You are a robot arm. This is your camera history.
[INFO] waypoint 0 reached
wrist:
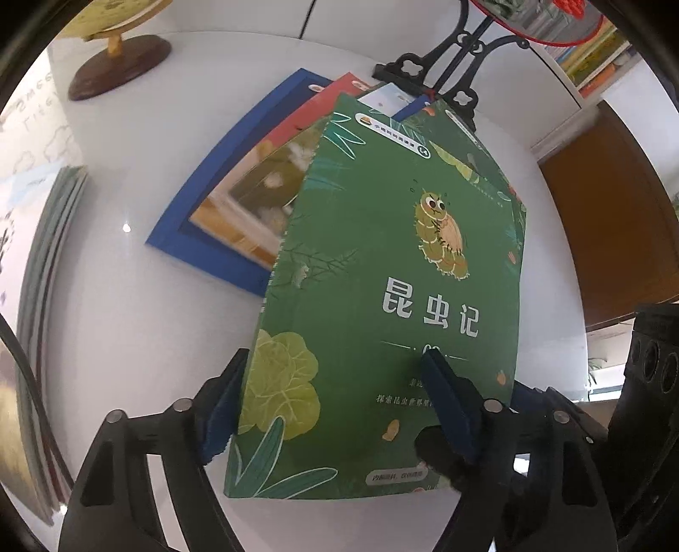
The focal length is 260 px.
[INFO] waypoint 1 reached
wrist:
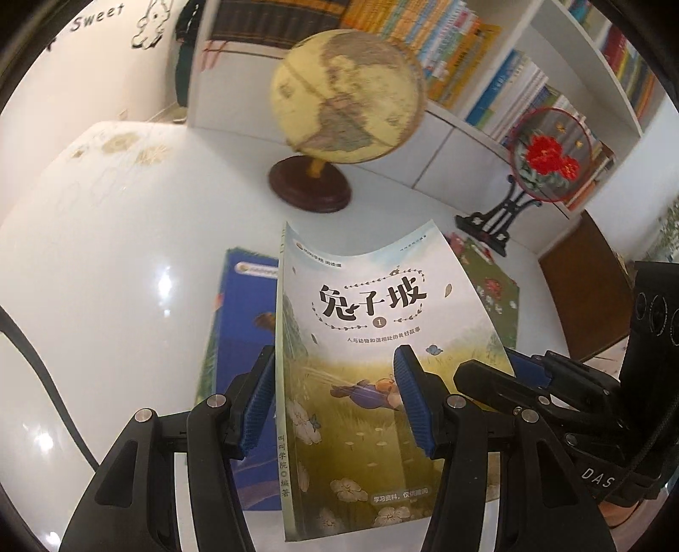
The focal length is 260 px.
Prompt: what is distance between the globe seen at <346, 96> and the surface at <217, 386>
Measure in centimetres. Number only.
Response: 27.1

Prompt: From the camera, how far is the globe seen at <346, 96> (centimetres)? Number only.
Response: 20.0

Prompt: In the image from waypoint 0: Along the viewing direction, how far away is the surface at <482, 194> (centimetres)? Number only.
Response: 16.0

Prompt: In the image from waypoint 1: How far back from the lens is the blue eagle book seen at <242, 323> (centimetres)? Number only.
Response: 19.6

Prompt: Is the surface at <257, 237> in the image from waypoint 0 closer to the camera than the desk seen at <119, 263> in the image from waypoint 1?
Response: Yes.

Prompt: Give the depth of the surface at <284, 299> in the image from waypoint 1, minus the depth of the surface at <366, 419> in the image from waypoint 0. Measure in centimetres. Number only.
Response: 5.0

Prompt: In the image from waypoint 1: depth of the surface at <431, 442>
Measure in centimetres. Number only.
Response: 6.3

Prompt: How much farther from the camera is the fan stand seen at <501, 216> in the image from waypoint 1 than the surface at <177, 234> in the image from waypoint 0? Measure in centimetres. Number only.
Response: 34.8

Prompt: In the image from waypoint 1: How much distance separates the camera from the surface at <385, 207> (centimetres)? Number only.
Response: 43.4

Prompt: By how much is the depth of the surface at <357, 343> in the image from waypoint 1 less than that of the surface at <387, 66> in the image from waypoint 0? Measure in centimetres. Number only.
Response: 6.5

